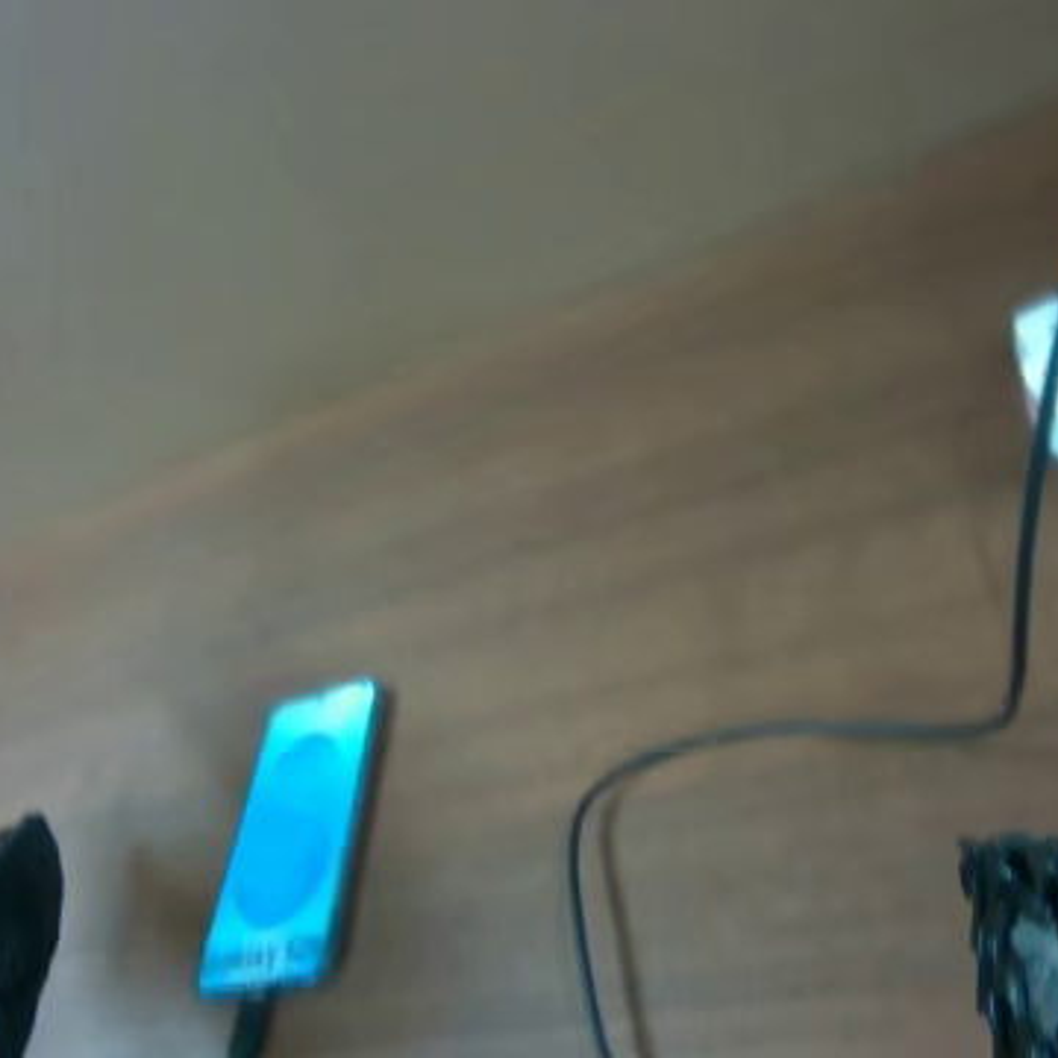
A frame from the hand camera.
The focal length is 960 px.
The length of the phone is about 14.7 cm.
